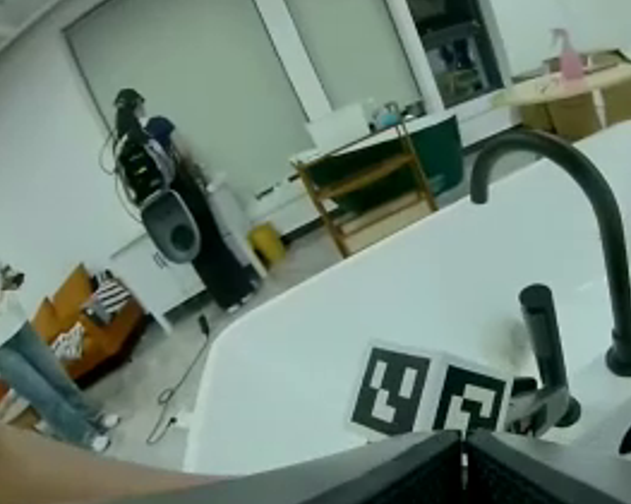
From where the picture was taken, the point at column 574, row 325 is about 85.7 centimeters away.
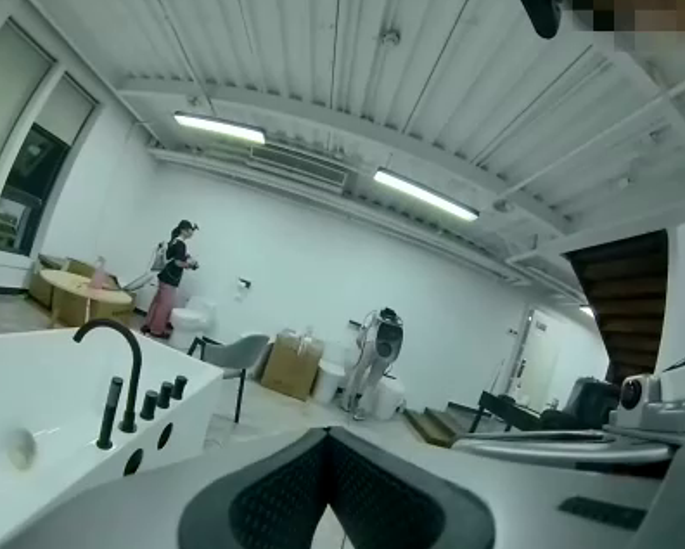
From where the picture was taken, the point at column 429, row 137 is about 228.0 centimeters away.
